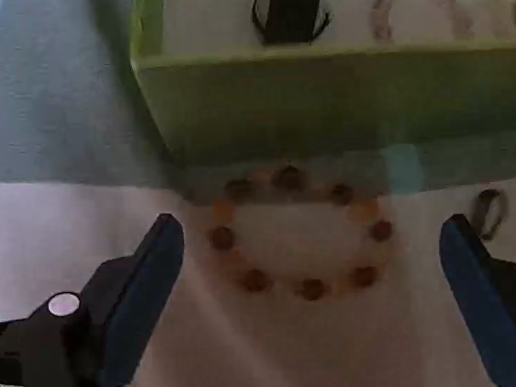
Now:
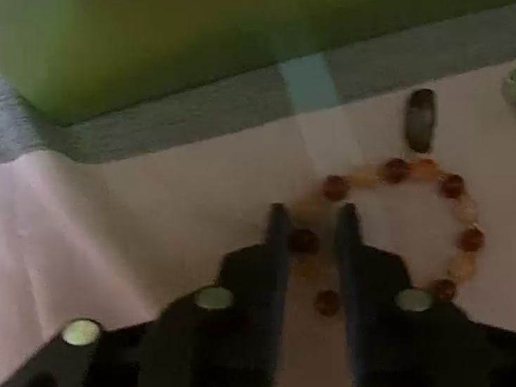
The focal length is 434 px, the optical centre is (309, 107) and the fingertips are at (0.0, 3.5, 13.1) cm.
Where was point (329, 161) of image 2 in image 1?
[414, 236]
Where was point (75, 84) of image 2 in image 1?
[217, 140]
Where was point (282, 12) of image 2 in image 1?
[391, 110]
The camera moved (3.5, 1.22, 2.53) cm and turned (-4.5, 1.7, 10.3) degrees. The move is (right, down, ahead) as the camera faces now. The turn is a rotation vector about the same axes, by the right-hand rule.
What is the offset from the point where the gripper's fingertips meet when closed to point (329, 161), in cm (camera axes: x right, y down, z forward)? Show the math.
Same point in image 1: (414, 236)
Lens distortion: too large to triangulate
Depth ≈ 13.3 cm
Right of the camera = (x − centre x) × depth / focal length = (329 − 309) × 13.3 / 434 = 0.6 cm
Down from the camera = (y − centre y) × depth / focal length = (161 − 107) × 13.3 / 434 = 1.7 cm
Offset = (right, down, depth) − fingertips = (0.6, 1.7, 13.3) − (0.0, 3.5, 13.1) = (0.6, -1.8, 0.2) cm
Between the fingers? maybe
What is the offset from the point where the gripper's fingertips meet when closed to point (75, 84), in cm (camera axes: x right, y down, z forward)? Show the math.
Same point in image 1: (217, 140)
Lens distortion: too large to triangulate
Depth ≈ 11.1 cm
Right of the camera ≈ -6.7 cm
Down from the camera ≈ -0.7 cm
Offset = (right, down, depth) − fingertips = (-6.7, -0.7, 11.1) − (0.0, 3.5, 13.1) = (-6.7, -4.2, -2.0) cm
Between the fingers? no
